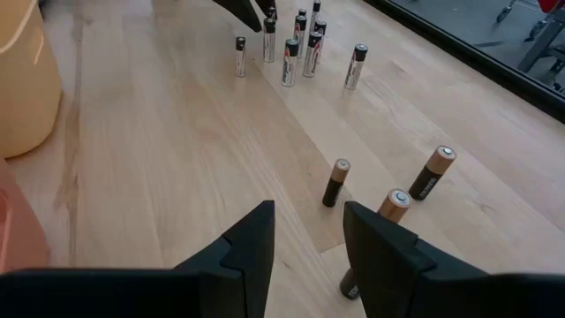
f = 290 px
**Tool tip moves 200 mm along its heading. Still short of the small copper-topped dark battery at x=342, y=166 afterwards? Answer yes or no.**
No

**Lateral shift needed to align the end effector with the smallest battery at x=240, y=40?**
Should be 56 mm to the left.

**Please say if the small copper-and-black battery at x=444, y=155 is on the left or right of the tool.**
I'd say right.

**Which way, and how far, should the hand shift sideways to be centered on the small copper-topped dark battery at x=342, y=166?**
Maybe 25 mm to the right.

